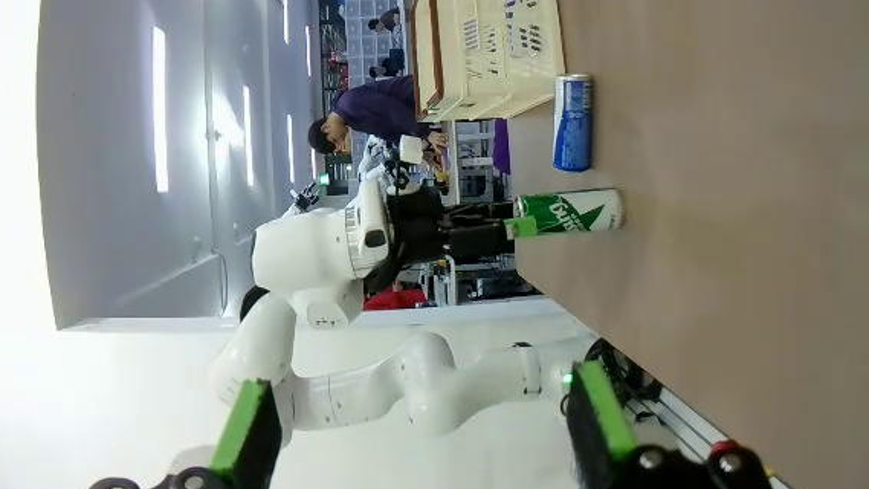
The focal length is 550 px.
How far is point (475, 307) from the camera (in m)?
2.24
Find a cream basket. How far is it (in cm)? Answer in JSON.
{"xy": [487, 34], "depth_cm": 80.5}
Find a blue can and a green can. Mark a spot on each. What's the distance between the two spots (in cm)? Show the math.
Blue can: pixel (575, 123), depth ≈ 71.4 cm
Green can: pixel (567, 214), depth ≈ 64.1 cm
Difference across the image ≈ 12.9 cm
Depth difference = 71.4 - 64.1 = 7.3 cm
Distance = √(difference across the image² + depth difference²) = √(12.9² + 7.3²) = 14.8 cm
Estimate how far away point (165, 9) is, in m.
3.27
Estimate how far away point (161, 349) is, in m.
1.93
